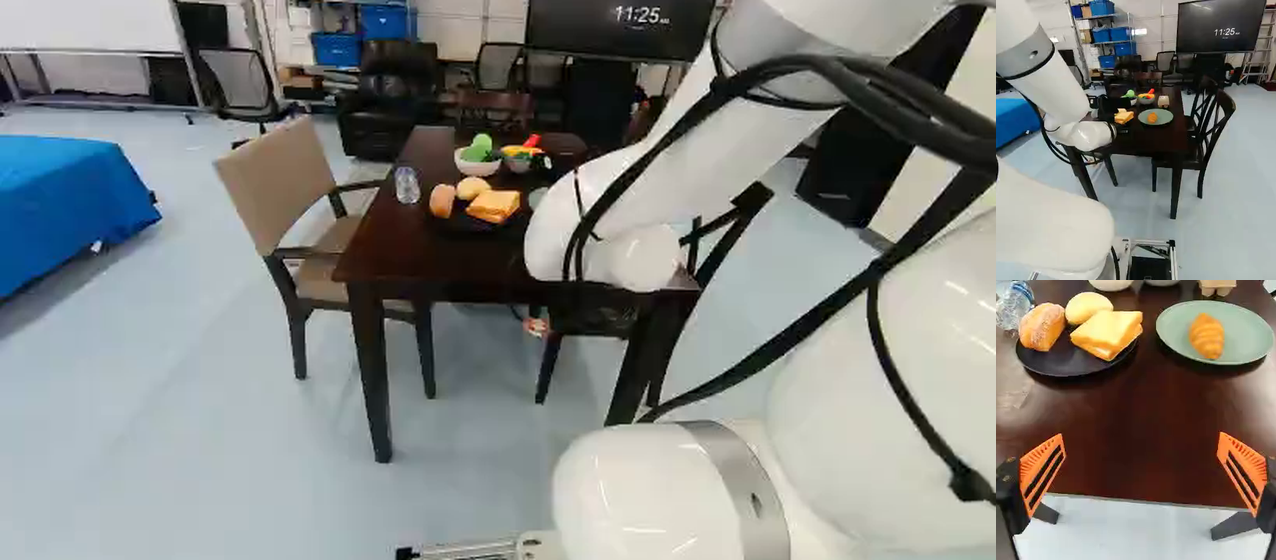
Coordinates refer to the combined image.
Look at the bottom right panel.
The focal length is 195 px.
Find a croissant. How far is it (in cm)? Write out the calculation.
Position in the image: (1206, 336)
Edges: (1189, 335), (1224, 335)
Apparent size = 1224 - 1189 = 35 px
Physical size: about 6.8 cm
Depth = focal length * physical size / apparent size = 195 * 6.8 / 35 = 37.9 cm
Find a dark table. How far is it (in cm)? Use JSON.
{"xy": [1141, 434], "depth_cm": 28.2}
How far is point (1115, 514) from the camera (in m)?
0.83
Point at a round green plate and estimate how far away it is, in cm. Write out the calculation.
Position in the image: (1252, 341)
Edges: (1157, 333), (1272, 333)
Apparent size = 1272 - 1157 = 115 px
Physical size: about 25.2 cm
Depth = focal length * physical size / apparent size = 195 * 25.2 / 115 = 42.7 cm
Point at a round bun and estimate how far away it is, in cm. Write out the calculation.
Position in the image: (1087, 306)
Edges: (1065, 315), (1105, 297)
Apparent size = sqrt((1105 - 1065)^2 + (315 - 297)^2) = 44 px
Physical size: about 10.0 cm
Depth = focal length * physical size / apparent size = 195 * 10.0 / 44 = 44.3 cm
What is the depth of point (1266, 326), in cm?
43.8
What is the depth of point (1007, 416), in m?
0.30
